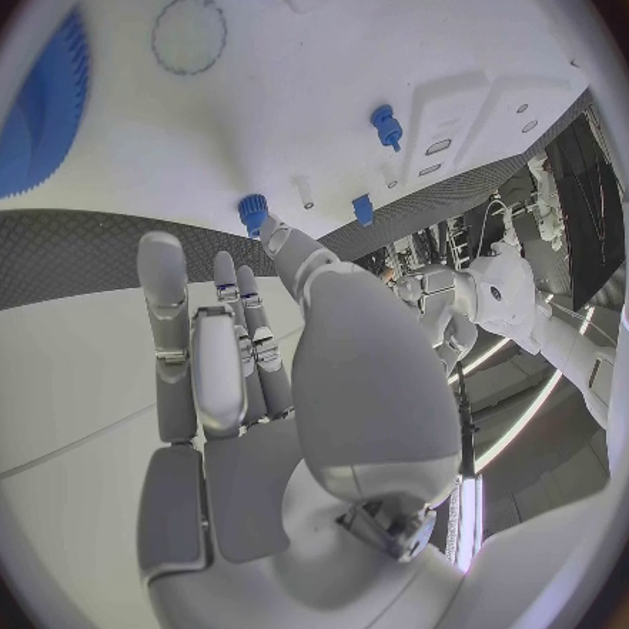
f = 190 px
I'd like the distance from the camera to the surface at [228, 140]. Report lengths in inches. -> 3 in
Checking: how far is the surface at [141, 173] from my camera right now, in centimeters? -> 6 cm
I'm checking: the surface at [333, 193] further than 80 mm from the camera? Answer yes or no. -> yes
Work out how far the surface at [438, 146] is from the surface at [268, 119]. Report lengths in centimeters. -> 14 cm
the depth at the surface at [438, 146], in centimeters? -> 12 cm
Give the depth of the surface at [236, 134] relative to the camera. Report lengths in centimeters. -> 7 cm
